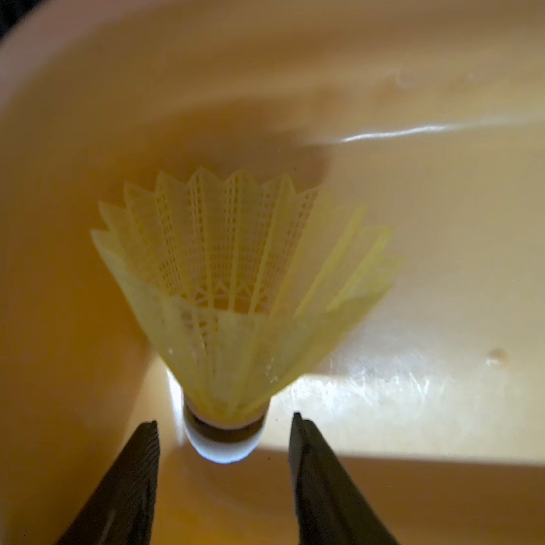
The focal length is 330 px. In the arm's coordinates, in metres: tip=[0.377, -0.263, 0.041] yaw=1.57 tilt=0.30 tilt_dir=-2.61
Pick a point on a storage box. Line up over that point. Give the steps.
Storage box: pixel (471, 264)
Where the gripper would land: (224, 437)
Error right in the picture ≈ 0.069 m
Error up in the picture ≈ 0.045 m
Picture right, in the arm's axes = (cos(yaw), sin(yaw)) = (cos(1.57), sin(1.57)) = (0.001, 1.000)
Picture up, in the arm's axes = (-sin(yaw), cos(yaw)) = (-1.000, 0.001)
Move = error right * picture right + error up * picture up = 0.069 * (0.001, 1.000) + 0.045 * (-1.000, 0.001) = (-0.045, 0.069) m
Goal = tip + move = (0.377, -0.263) + (-0.045, 0.069) = (0.332, -0.194) m
Distance to move = sqrt((-0.045)^2 + 0.069^2) = 0.082 m
Already lined up (within 0.02 m)? 0.082 >= 0.02, so no
